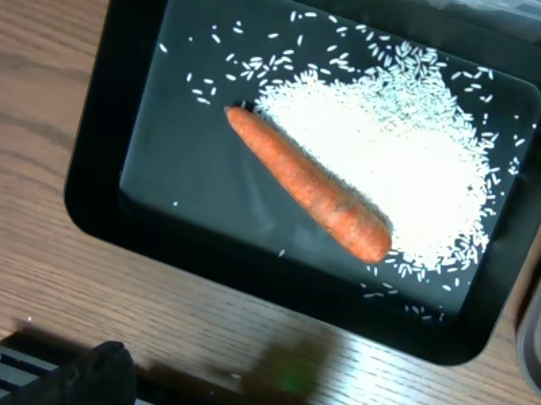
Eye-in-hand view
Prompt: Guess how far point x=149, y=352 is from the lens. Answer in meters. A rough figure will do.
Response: 0.34 meters.

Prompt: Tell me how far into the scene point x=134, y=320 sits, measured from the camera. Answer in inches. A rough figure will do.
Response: 13 inches.

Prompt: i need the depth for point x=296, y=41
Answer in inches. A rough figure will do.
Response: 11 inches.

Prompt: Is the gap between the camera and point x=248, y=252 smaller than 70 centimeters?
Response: Yes.

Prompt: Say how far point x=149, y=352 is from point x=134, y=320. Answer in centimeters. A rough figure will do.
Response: 3 centimeters.

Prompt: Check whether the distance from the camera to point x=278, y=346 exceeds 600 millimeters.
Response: No.

